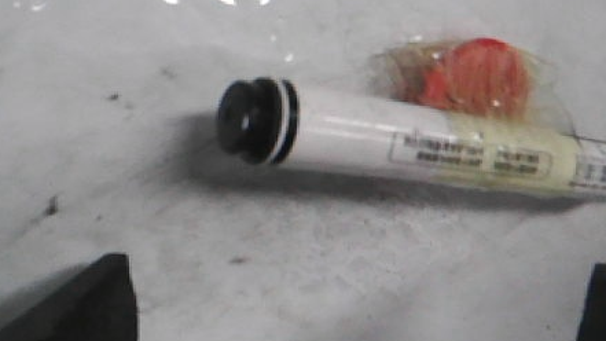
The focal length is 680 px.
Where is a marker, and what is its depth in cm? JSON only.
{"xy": [274, 121], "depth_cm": 11.2}
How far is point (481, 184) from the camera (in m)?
0.144
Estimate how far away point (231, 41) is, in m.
0.130
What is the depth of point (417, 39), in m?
0.152
